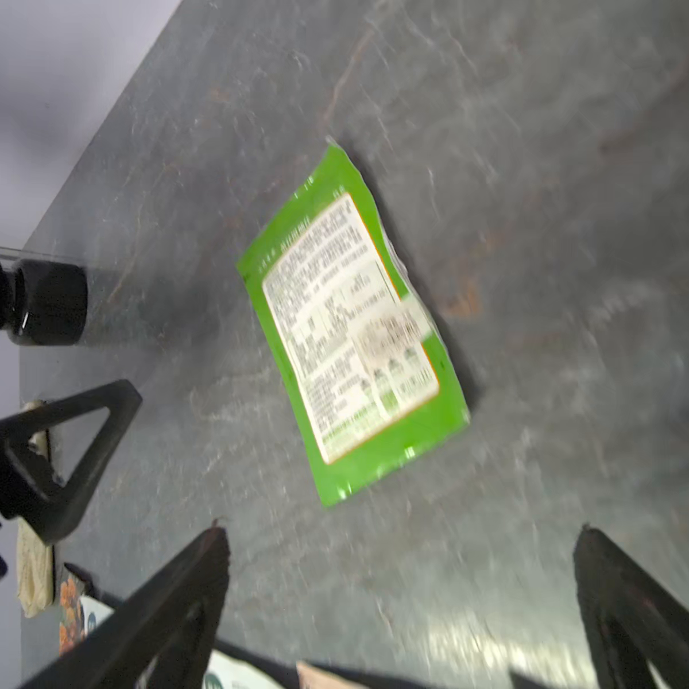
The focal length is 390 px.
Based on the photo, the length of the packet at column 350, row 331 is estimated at 0.148 m.
